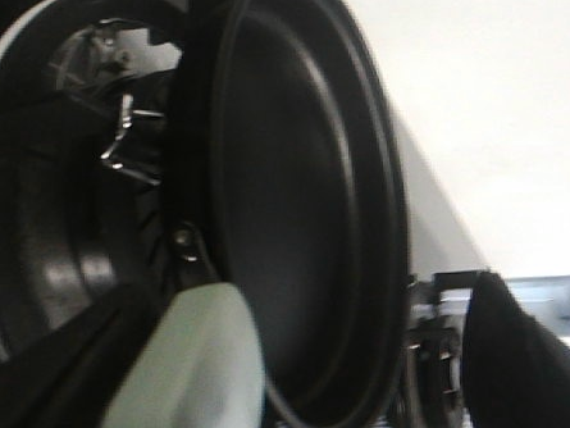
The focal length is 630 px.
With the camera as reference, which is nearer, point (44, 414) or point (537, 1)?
point (44, 414)

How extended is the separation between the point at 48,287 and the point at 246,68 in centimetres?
10.3

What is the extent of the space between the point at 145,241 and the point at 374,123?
130 mm

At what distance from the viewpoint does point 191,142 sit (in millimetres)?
163

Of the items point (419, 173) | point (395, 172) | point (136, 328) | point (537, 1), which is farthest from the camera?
point (419, 173)

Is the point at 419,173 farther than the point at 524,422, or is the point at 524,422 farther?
the point at 419,173

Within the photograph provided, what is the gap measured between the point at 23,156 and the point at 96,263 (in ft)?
0.129

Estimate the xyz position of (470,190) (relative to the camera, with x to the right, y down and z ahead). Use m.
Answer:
(0.251, -0.032, 0.834)

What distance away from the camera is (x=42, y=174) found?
0.200 m

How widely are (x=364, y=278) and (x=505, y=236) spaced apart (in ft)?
2.483

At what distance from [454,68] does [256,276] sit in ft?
1.316

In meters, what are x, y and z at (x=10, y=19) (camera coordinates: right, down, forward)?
(-0.092, -0.065, 0.217)

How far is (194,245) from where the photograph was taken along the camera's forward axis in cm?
15.7

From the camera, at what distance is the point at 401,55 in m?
0.567

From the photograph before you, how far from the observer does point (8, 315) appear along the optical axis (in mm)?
192

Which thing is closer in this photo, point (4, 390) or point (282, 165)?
point (4, 390)

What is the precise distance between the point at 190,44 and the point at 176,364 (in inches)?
4.42

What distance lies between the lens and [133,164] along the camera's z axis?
0.169 meters

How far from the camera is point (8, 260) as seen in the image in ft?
0.632

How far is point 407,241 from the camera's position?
0.986ft

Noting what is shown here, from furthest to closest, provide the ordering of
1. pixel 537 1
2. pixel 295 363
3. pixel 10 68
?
pixel 537 1 → pixel 295 363 → pixel 10 68

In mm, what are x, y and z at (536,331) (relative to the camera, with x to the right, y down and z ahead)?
(38, 18, 94)

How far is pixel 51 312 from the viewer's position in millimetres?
204
